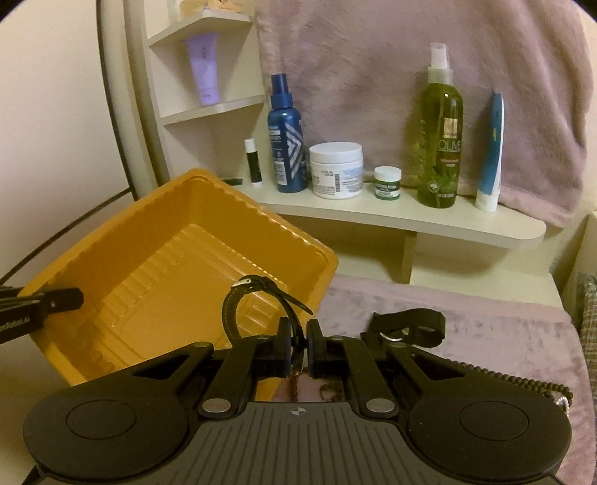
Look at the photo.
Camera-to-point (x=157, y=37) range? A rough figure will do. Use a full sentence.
From the viewpoint of this photo, point (x=157, y=37) is 0.25 m away.

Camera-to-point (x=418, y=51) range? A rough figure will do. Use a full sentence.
From the viewpoint of this photo, point (x=418, y=51) is 0.22 m away.

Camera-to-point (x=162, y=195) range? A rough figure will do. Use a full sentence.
From the viewpoint of this photo, point (x=162, y=195) is 0.28 m away.

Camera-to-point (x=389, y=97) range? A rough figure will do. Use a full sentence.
From the viewpoint of this photo, point (x=389, y=97) is 0.27 m away.

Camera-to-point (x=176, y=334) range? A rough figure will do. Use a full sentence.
From the viewpoint of this photo, point (x=176, y=334) is 0.25 m away.

